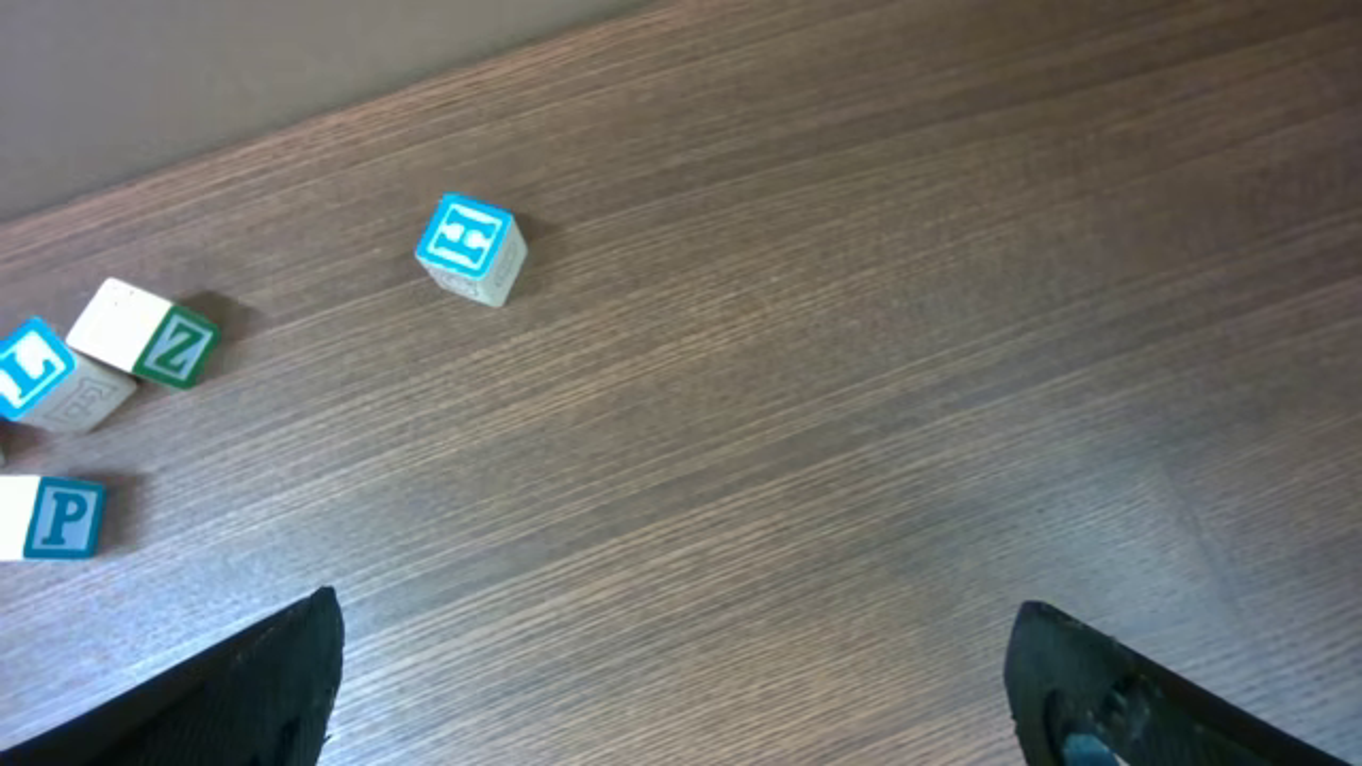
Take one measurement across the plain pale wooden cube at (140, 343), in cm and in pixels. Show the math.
Physical size ≈ 3.0 cm
Edge pixels: (128, 371), (160, 299)
Size in the image = √((160 − 128)² + (371 − 299)²) = 79 px
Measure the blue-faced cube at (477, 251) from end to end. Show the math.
Physical size ≈ 4.0 cm
Edge pixels: (428, 228), (519, 271)
Size in the image = √((519 − 428)² + (271 − 228)²) = 101 px
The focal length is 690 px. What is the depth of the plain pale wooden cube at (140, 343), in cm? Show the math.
Depth = focal length × physical size ÷ size in the image = 690 × 3.0 ÷ 79 = 26.2 cm
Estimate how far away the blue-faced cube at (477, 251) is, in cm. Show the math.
Depth = focal length × physical size ÷ size in the image = 690 × 4.0 ÷ 101 = 27.3 cm
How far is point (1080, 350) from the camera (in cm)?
28.8
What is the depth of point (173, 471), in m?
0.28
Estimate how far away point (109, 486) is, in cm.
27.7
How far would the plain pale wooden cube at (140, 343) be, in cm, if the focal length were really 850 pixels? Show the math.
Depth = focal length × physical size ÷ size in the image = 850 × 3.0 ÷ 79 = 32.3 cm
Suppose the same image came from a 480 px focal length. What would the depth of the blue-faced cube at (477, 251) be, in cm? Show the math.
Depth = focal length × physical size ÷ size in the image = 480 × 4.0 ÷ 101 = 19.0 cm
